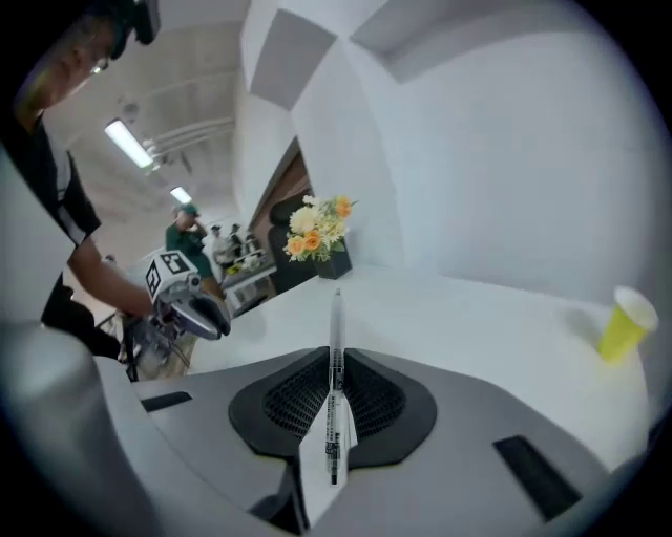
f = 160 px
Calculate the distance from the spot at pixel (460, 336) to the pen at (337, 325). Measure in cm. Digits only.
18.9
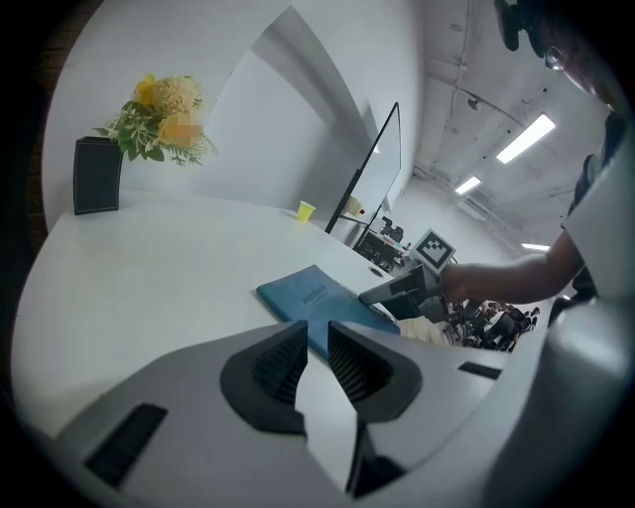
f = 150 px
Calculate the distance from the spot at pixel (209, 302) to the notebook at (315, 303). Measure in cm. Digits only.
14.0
